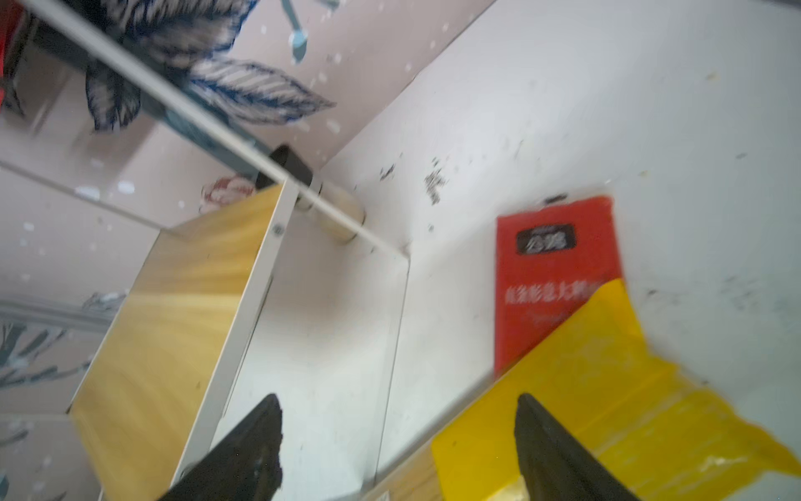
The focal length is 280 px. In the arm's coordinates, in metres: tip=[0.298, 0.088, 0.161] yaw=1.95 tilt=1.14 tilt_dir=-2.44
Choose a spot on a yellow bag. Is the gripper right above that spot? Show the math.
Yellow bag: at (585, 390)
Going straight down, the gripper lands at: (502, 420)
Offset right in the picture: about 0.049 m
Offset up in the picture: about 0.010 m
Picture right, in the arm's axes = (cos(yaw), sin(yaw)) = (cos(1.95), sin(1.95)) = (-0.370, 0.929)
Picture up, in the arm's axes = (-sin(yaw), cos(yaw)) = (-0.929, -0.370)
Move = offset right * picture right + offset up * picture up = 0.049 * (-0.370, 0.929) + 0.010 * (-0.929, -0.370) = (-0.027, 0.042) m
Target = tip + move = (0.298, 0.088) + (-0.027, 0.042) = (0.271, 0.130) m
Length of the move = sqrt((-0.027)^2 + 0.042^2) = 0.050 m
Lined up (within 0.02 m)? 0.050 >= 0.02, so no
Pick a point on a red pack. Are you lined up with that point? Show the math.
Red pack: at (554, 276)
Going straight down, the gripper lands at: (502, 420)
Offset right in the picture: about 0.051 m
Offset up in the picture: about 0.082 m
Picture right, in the arm's axes = (cos(yaw), sin(yaw)) = (cos(1.95), sin(1.95)) = (-0.370, 0.929)
Picture up, in the arm's axes = (-sin(yaw), cos(yaw)) = (-0.929, -0.370)
Move = offset right * picture right + offset up * picture up = 0.051 * (-0.370, 0.929) + 0.082 * (-0.929, -0.370) = (-0.095, 0.017) m
Target = tip + move = (0.298, 0.088) + (-0.095, 0.017) = (0.203, 0.105) m
Length of the move = sqrt((-0.095)^2 + 0.017^2) = 0.097 m
Lined up (within 0.02 m)? 0.097 >= 0.02, so no
